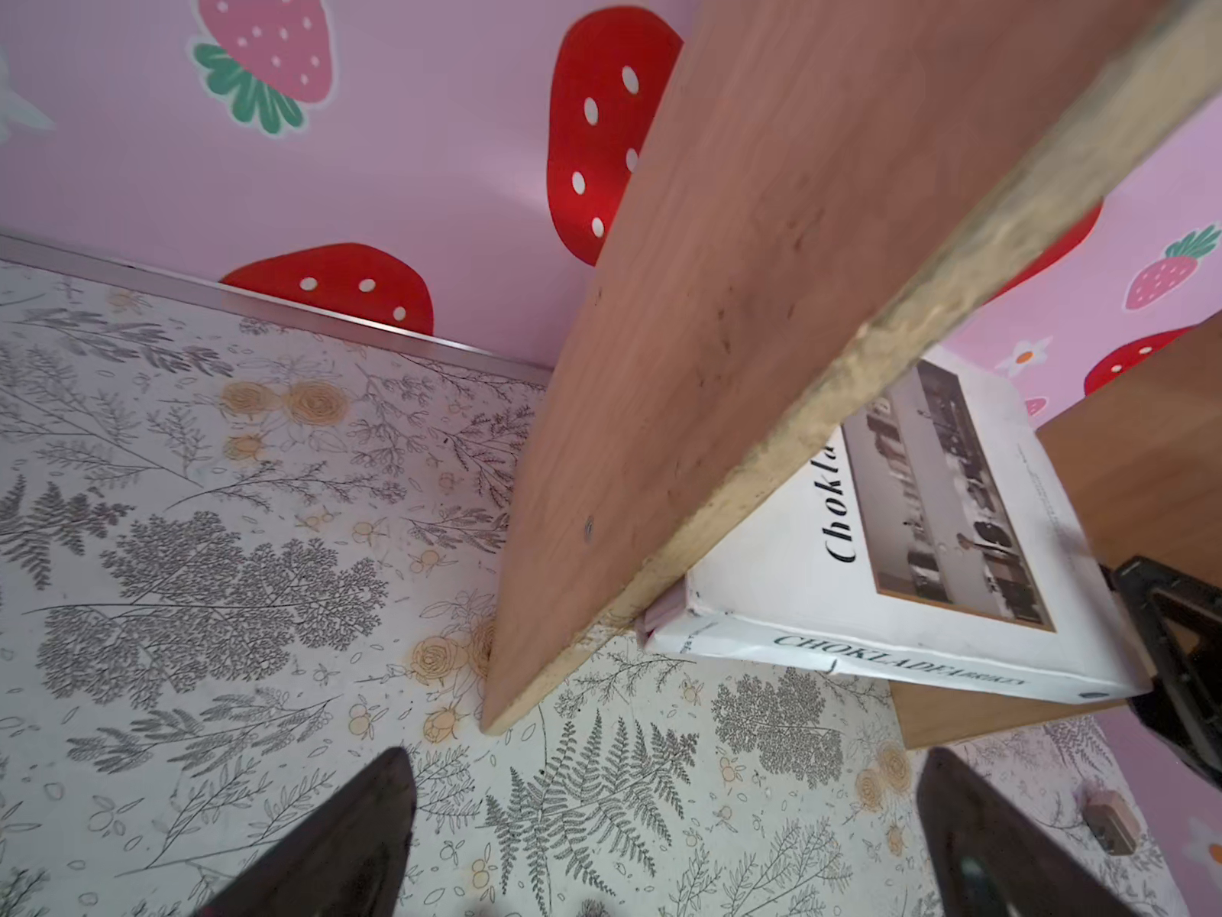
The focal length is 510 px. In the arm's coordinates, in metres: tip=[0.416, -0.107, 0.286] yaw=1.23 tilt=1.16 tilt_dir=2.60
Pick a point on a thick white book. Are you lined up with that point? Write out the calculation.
Thick white book: at (913, 565)
Where the gripper would land if lowered straight down: (461, 865)
Gap right in the picture ~ 0.121 m
Gap up in the picture ~ 0.082 m
Picture right, in the arm's axes = (cos(yaw), sin(yaw)) = (cos(1.23), sin(1.23)) = (0.334, 0.942)
Picture up, in the arm's axes = (-sin(yaw), cos(yaw)) = (-0.942, 0.334)
Move = gap right * picture right + gap up * picture up = 0.121 * (0.334, 0.942) + 0.082 * (-0.942, 0.334) = (-0.037, 0.141) m
Target = tip + move = (0.416, -0.107) + (-0.037, 0.141) = (0.379, 0.034) m
Length of the move = sqrt((-0.037)**2 + 0.141**2) = 0.146 m
Lined up (within 0.02 m)? 0.146 >= 0.02, so no
